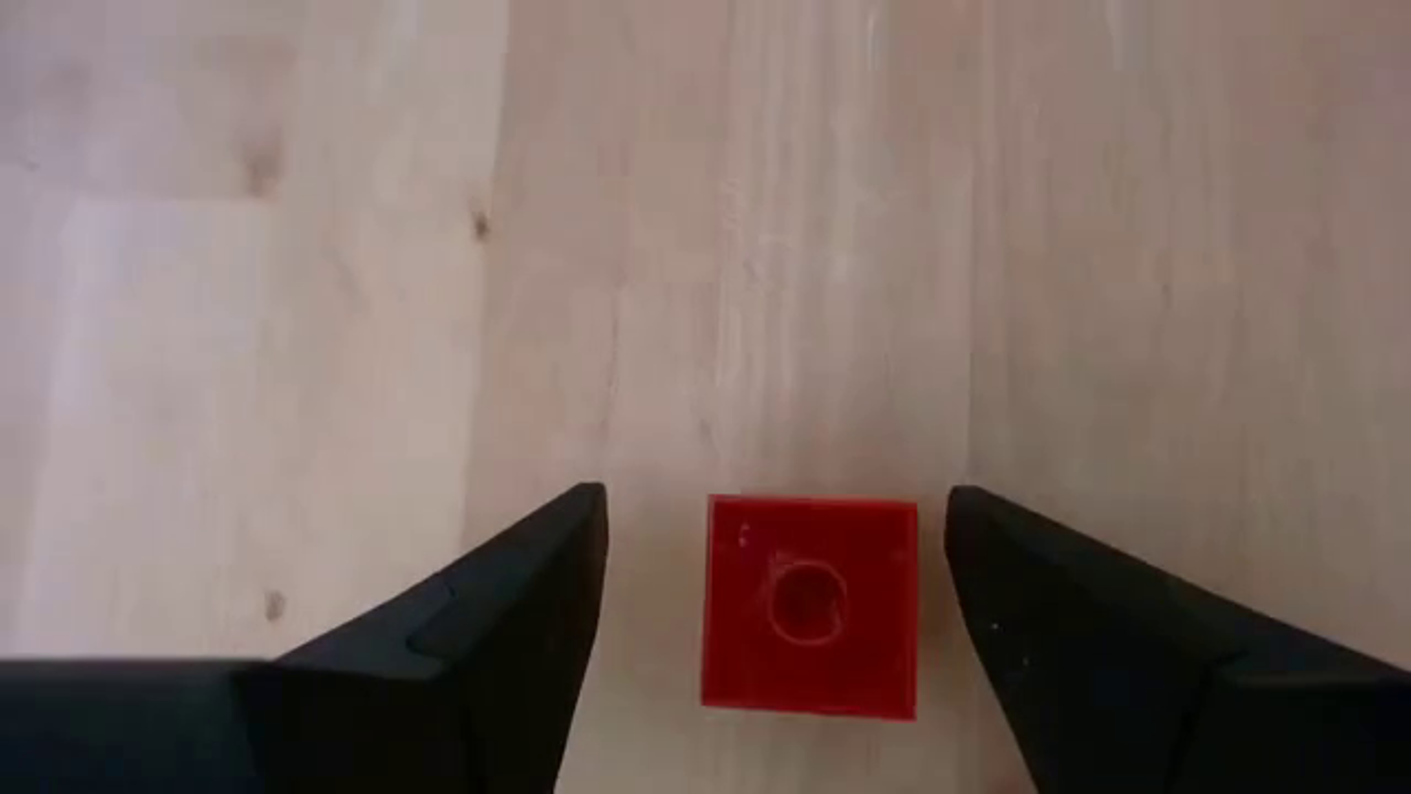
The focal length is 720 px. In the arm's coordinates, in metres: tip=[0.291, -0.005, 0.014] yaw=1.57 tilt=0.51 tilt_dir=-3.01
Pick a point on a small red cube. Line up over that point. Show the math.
Small red cube: at (810, 612)
Spot straight below the gripper: (777, 528)
Offset right in the picture: about 0.005 m
Offset up in the picture: about -0.012 m
Picture right, in the arm's axes = (cos(yaw), sin(yaw)) = (cos(1.57), sin(1.57)) = (0.001, 1.000)
Picture up, in the arm's axes = (-sin(yaw), cos(yaw)) = (-1.000, 0.001)
Move = offset right * picture right + offset up * picture up = 0.005 * (0.001, 1.000) + (-0.012) * (-1.000, 0.001) = (0.012, 0.005) m
Goal = tip + move = (0.291, -0.005) + (0.012, 0.005) = (0.303, 0.000) m
Length of the move = sqrt(0.012^2 + 0.005^2) = 0.013 m
Lined up before moving (within 0.02 m)? 0.013 < 0.02, so yes
